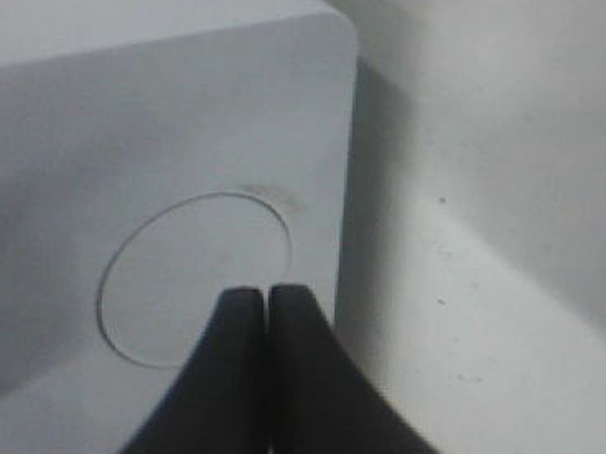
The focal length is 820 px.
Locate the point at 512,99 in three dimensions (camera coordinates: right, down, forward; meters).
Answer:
(0.032, -0.020, 0.129)

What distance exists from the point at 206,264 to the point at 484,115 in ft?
0.168

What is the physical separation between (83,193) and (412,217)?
6.7 centimetres

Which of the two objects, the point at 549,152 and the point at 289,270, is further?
the point at 289,270

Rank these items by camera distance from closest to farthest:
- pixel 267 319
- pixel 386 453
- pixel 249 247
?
pixel 386 453
pixel 267 319
pixel 249 247

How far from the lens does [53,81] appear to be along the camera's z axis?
4.19 inches

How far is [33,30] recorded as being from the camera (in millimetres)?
112

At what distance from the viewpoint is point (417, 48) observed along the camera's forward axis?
14.6cm

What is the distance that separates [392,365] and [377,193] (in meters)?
0.036

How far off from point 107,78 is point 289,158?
0.115 feet

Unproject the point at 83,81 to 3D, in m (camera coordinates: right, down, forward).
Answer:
(-0.030, -0.020, 0.109)

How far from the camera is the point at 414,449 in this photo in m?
0.081

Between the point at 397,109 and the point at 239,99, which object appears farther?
the point at 397,109

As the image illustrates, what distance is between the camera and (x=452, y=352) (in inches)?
6.15

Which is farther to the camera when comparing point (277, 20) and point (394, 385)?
point (394, 385)

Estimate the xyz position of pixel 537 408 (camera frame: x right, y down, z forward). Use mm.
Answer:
(37, 29, 139)

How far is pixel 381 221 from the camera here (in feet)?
0.550

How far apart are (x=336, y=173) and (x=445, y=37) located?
0.030 meters

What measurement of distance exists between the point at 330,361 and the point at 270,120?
0.147ft

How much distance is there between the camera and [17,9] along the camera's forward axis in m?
0.117

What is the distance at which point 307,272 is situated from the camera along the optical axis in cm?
14.9

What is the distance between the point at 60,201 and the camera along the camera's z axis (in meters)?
0.115

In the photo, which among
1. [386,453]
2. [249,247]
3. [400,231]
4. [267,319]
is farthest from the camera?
[400,231]
